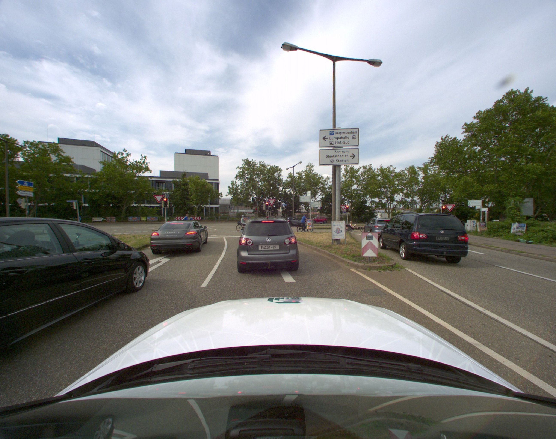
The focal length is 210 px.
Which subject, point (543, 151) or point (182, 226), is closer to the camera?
point (182, 226)

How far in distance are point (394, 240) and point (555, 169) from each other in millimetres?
38680

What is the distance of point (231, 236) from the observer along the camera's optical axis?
54.3ft

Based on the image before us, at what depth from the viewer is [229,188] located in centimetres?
4356

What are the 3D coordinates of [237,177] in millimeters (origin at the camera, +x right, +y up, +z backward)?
(-9208, 8405, -43310)

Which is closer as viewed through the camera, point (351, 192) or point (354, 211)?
point (351, 192)

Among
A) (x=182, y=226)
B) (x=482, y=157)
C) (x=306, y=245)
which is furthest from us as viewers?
(x=482, y=157)

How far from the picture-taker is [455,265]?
6729 mm

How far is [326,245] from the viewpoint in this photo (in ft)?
31.3

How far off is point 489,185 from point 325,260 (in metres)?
38.7

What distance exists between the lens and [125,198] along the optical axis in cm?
3713

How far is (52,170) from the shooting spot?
34.8 meters

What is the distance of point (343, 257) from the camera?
708 cm

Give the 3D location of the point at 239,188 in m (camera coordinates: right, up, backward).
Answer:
(-8.93, 6.23, -43.44)

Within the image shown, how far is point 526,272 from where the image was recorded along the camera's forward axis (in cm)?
597

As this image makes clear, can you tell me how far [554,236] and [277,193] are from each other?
3570cm

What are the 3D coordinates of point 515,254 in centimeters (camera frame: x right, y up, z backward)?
(1128, -171, -1004)

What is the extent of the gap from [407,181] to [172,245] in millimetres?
58088

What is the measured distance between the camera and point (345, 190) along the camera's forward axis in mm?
50720

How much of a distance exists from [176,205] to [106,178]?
10988mm

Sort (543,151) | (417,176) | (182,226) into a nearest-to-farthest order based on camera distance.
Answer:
1. (182,226)
2. (543,151)
3. (417,176)

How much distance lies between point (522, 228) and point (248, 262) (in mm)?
20762

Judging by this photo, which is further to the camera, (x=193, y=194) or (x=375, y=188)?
(x=375, y=188)
